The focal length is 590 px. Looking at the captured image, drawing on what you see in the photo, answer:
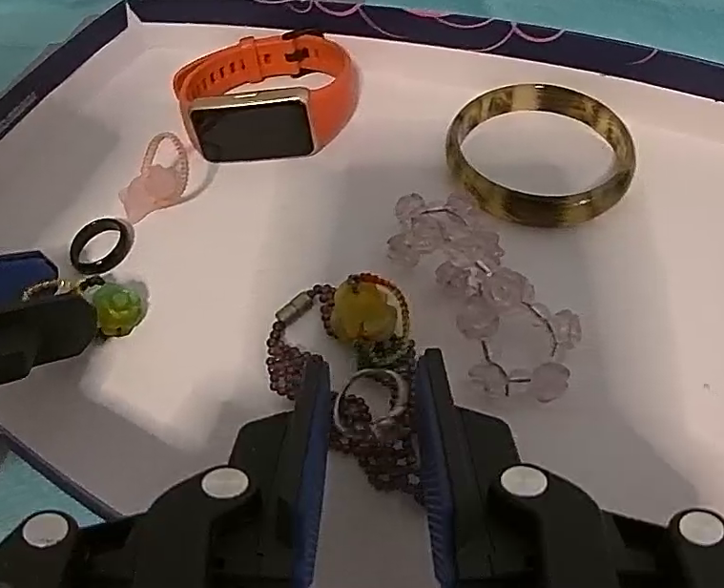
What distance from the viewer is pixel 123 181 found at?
0.665 feet

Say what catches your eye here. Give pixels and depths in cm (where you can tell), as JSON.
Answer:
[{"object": "pink ring", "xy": [161, 179]}, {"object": "clear crystal bracelet", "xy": [484, 293]}, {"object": "amber bangle", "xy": [543, 164]}, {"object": "orange smartwatch", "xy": [261, 102], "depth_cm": 17.9}, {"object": "purple bead bracelet", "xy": [355, 428]}]

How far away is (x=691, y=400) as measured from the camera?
128 millimetres

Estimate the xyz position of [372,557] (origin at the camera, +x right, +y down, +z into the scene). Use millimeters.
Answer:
(2, 58, 119)

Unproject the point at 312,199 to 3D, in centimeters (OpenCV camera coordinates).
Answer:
(-1.6, -3.0, 18.3)

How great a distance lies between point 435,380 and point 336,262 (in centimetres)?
6.6

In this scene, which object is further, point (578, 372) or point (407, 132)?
point (407, 132)

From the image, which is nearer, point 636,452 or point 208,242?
point 636,452

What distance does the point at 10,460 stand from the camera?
5.62 inches

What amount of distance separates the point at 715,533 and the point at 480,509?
0.114 ft

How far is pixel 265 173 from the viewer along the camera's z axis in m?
0.194

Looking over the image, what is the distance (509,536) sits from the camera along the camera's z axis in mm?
76

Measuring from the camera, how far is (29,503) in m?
0.134

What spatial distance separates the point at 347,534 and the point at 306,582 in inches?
1.97

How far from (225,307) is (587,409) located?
0.330 feet

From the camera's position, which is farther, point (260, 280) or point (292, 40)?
point (292, 40)

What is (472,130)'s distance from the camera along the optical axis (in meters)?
0.193

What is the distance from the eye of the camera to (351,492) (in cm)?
12.9
